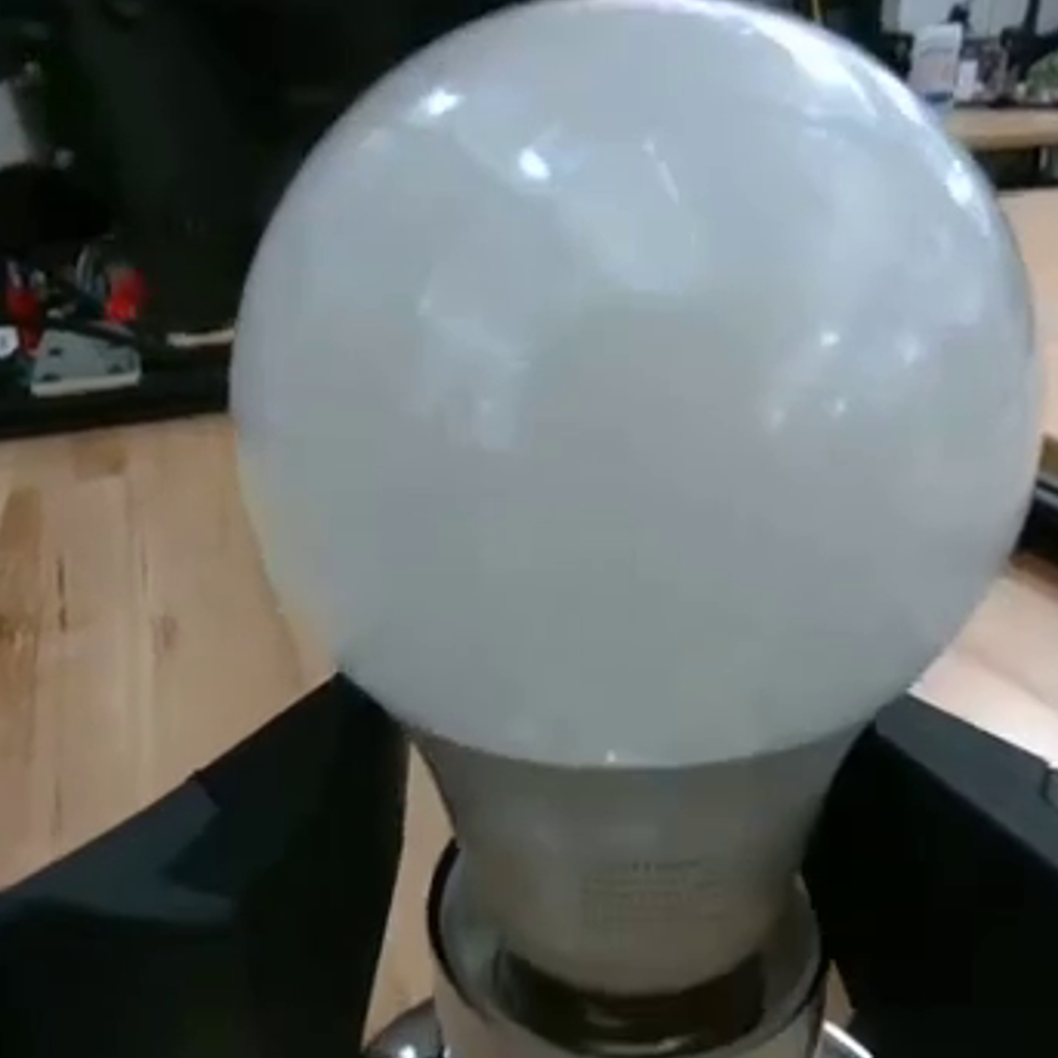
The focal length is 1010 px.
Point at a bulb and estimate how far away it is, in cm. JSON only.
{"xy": [636, 387], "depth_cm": 5.8}
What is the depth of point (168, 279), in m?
0.135
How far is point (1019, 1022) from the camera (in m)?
0.067
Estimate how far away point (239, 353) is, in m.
0.070
